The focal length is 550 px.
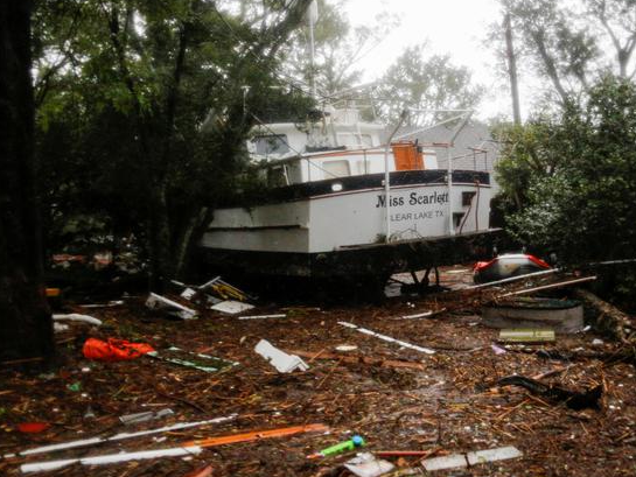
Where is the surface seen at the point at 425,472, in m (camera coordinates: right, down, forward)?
(0.55, 1.20, 2.77)

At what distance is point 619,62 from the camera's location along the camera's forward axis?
2535 centimetres

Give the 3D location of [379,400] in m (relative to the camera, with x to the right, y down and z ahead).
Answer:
(0.45, 1.19, 4.00)

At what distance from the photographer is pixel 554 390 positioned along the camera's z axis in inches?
152

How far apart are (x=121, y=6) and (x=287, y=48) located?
8.77ft

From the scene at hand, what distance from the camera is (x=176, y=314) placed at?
25.2 ft

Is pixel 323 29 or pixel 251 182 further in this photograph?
pixel 323 29

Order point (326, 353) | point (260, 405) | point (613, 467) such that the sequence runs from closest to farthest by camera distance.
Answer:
point (613, 467) < point (260, 405) < point (326, 353)

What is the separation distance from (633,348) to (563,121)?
178 inches

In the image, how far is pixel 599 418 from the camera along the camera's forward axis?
350cm

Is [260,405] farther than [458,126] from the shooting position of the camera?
No

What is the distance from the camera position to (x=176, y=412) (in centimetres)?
385

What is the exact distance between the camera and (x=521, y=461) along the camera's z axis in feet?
9.44

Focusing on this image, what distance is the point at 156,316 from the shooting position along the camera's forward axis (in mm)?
7631

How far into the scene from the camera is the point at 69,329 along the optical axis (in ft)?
18.3

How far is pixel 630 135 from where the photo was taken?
7.54m

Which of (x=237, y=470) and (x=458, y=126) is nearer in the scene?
(x=237, y=470)

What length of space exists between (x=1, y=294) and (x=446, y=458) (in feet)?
11.1

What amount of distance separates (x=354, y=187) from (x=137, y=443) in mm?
5327

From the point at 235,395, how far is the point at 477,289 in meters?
5.75

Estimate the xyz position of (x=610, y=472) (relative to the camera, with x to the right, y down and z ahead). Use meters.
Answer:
(1.47, 1.18, 2.70)

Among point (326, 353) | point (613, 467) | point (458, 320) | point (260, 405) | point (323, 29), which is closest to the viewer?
point (613, 467)

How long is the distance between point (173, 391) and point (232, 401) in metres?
0.54
